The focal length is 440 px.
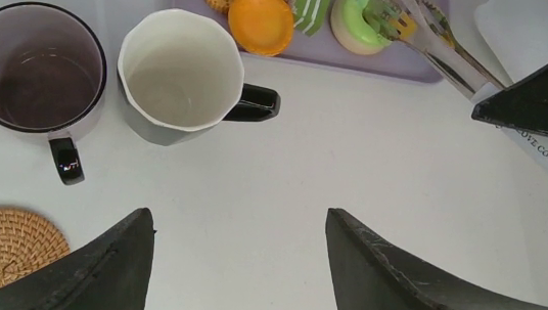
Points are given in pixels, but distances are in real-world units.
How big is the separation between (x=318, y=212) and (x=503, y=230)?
0.230 metres

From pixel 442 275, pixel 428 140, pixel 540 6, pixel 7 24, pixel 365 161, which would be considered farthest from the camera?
pixel 540 6

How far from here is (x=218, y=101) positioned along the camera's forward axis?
0.314 metres

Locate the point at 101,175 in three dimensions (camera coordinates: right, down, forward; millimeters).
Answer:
(-147, 17, 364)

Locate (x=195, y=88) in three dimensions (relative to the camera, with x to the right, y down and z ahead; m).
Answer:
(-0.065, -0.054, 0.357)

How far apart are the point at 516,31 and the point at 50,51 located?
513mm

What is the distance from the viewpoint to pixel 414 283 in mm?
85

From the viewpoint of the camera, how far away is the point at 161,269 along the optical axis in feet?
1.215

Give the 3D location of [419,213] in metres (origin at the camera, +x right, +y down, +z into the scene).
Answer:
(0.152, 0.062, 0.471)

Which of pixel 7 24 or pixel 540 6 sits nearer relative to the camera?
pixel 7 24

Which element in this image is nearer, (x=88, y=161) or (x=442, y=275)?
(x=442, y=275)

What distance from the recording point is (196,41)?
31.2cm

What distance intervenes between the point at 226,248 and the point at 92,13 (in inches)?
9.45

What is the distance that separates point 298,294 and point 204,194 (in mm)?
128

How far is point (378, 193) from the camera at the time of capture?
457 millimetres

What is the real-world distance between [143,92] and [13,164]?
12.0cm

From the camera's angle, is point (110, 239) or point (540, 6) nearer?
point (110, 239)

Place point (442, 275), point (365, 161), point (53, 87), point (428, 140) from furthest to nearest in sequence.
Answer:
point (428, 140)
point (365, 161)
point (53, 87)
point (442, 275)

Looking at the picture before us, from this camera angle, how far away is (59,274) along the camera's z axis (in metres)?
0.086

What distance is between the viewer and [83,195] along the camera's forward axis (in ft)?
1.168

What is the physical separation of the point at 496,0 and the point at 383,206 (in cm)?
28.3

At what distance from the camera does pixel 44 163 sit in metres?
0.349

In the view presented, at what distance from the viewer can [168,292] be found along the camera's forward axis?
37.0 centimetres
